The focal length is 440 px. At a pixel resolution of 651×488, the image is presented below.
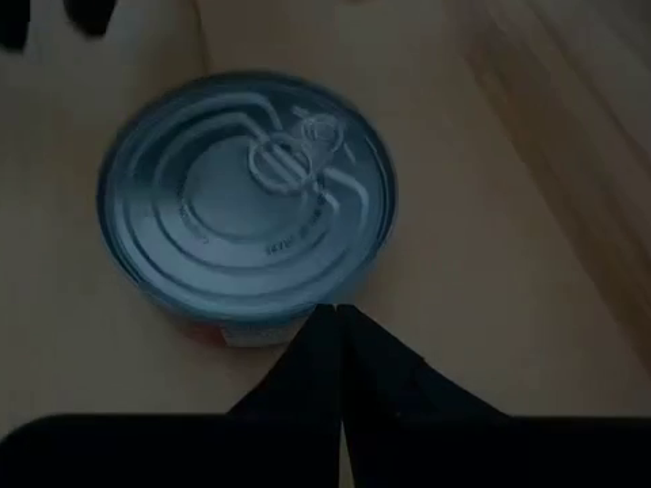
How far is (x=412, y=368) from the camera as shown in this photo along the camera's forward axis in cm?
7.3

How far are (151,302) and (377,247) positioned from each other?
7.4 cm

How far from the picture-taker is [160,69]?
0.183 meters

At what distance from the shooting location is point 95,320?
132 millimetres

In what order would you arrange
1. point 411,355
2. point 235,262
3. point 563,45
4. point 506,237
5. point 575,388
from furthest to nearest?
point 563,45
point 506,237
point 575,388
point 235,262
point 411,355

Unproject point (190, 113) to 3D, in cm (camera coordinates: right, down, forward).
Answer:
(-3.9, -3.8, 12.4)

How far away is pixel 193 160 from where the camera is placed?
0.402 feet

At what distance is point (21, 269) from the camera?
0.137 metres

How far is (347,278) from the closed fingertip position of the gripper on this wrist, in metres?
0.013

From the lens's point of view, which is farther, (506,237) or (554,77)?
(554,77)

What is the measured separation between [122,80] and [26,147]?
47 millimetres

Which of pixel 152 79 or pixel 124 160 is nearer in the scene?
pixel 124 160

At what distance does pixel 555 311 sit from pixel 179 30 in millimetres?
191

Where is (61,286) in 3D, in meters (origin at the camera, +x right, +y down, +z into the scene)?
(-0.086, 0.014, 0.136)

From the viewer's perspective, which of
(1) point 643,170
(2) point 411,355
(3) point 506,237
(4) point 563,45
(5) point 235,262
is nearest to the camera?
(2) point 411,355

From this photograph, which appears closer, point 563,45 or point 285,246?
point 285,246

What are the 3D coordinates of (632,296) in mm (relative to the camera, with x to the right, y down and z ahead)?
(105, 18, 158)

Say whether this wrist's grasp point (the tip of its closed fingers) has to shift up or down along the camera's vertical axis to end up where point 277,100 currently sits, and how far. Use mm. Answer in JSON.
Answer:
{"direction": "up", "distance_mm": 62}

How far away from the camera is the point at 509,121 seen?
0.622ft

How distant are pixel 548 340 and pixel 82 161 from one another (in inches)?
6.88

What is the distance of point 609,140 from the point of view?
0.625 feet

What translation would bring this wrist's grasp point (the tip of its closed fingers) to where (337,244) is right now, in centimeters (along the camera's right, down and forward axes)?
(0.1, -1.9, 0.9)

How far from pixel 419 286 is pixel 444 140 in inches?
2.59

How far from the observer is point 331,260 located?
11.7 centimetres

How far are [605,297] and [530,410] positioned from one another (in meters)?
0.051

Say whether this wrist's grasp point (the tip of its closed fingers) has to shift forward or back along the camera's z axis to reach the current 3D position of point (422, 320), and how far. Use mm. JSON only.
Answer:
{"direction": "forward", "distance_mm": 36}

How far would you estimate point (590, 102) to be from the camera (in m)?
0.200
